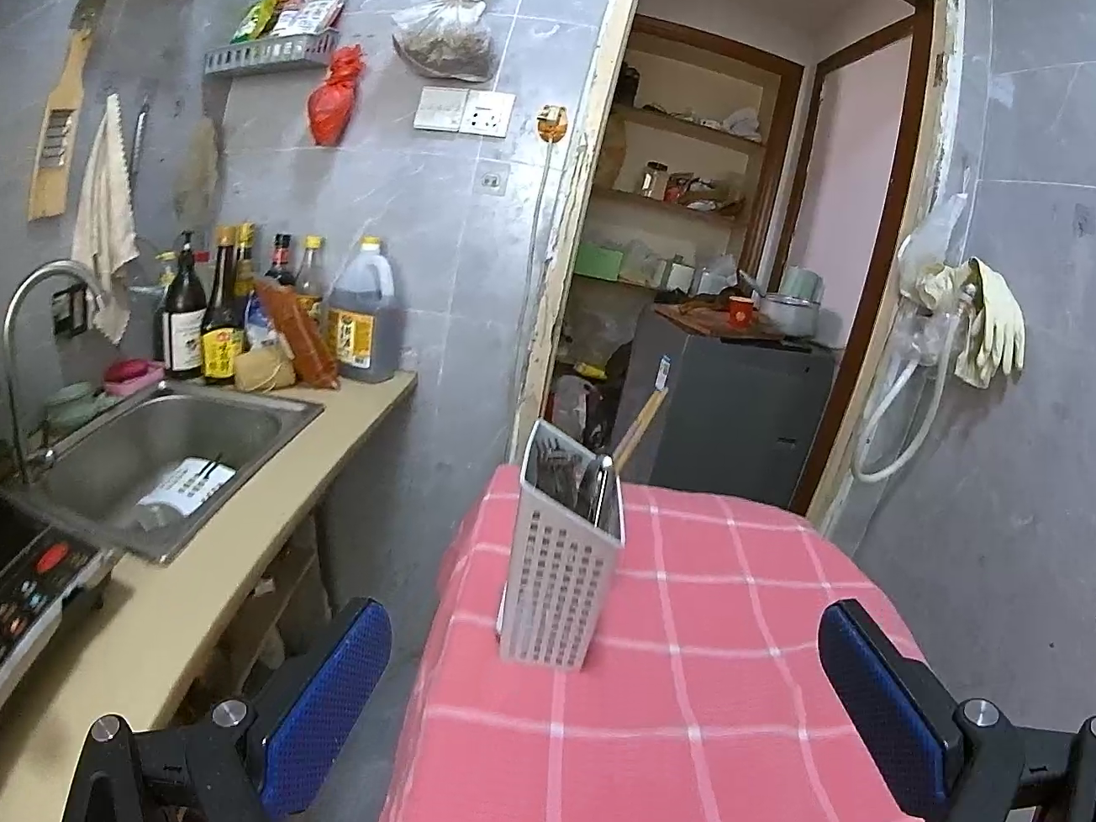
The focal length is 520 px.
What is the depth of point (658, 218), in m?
2.078
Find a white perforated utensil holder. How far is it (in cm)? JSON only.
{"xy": [561, 576], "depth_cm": 35.3}
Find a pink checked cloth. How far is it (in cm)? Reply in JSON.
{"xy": [682, 753], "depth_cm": 32.8}
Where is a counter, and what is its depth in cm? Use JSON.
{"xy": [194, 601], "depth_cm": 32.0}
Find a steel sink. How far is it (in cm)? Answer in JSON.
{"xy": [169, 458], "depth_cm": 63.1}
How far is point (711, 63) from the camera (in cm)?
173.5
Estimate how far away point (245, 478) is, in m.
0.487
